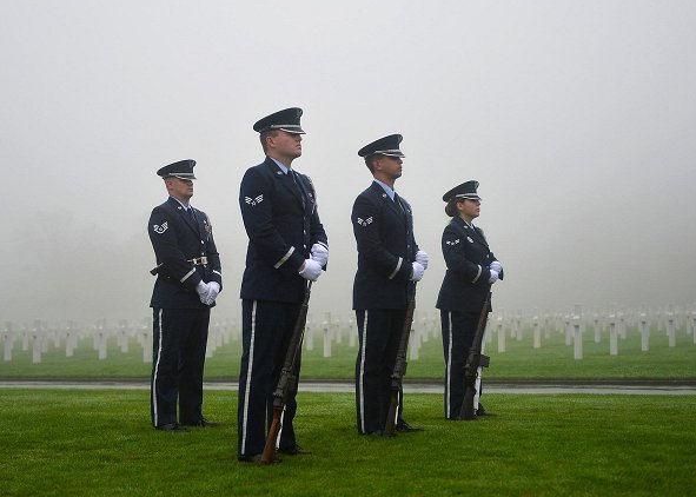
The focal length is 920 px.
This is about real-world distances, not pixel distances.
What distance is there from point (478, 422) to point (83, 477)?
14.0ft

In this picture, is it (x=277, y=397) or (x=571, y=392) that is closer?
(x=277, y=397)

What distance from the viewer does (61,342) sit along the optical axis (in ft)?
136

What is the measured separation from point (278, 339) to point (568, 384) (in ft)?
34.6

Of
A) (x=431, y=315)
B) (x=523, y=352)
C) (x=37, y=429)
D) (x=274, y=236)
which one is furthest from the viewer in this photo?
(x=431, y=315)

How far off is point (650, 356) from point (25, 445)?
18260 mm

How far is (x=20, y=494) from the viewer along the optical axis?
614cm

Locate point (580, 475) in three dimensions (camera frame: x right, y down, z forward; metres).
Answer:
(1.54, 1.51, 6.19)

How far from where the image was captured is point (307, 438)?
841 cm

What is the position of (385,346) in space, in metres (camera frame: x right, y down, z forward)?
(0.36, 0.93, 8.80)

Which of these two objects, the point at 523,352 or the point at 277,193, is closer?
the point at 277,193

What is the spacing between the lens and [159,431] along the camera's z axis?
9.05 m

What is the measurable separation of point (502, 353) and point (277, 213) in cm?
1932

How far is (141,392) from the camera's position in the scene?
15.2 metres

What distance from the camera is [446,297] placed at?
10.5 metres

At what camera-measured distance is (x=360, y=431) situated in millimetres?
8605

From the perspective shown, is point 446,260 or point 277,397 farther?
point 446,260

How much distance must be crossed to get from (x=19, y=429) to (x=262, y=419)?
332 cm

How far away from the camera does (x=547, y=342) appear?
32237mm

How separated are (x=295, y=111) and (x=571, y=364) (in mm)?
15484

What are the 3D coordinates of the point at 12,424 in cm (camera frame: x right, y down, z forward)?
(-353, 185, 966)

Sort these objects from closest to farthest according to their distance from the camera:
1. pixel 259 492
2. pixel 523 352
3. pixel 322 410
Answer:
pixel 259 492
pixel 322 410
pixel 523 352

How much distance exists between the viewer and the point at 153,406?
30.8 feet
